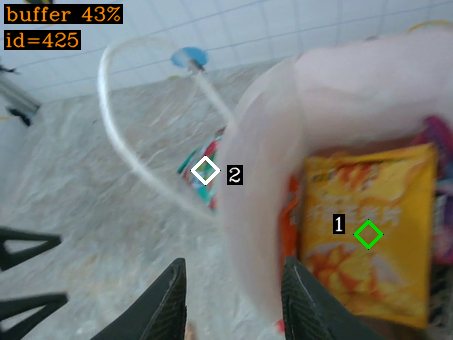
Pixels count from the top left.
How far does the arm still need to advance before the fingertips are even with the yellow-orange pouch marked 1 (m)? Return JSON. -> {"value_m": 0.117}
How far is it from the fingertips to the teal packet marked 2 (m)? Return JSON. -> {"value_m": 0.379}
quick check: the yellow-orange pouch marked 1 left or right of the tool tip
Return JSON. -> {"value": "right"}
